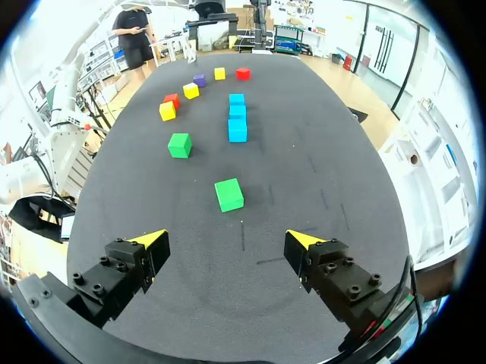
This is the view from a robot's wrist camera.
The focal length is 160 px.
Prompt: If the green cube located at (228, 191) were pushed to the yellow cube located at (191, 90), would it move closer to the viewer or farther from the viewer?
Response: Farther.

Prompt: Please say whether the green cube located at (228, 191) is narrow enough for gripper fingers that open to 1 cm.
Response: No.

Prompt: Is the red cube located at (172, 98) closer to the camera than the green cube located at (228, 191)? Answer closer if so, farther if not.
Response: Farther.

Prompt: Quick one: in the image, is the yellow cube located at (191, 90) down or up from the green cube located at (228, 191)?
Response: Up.

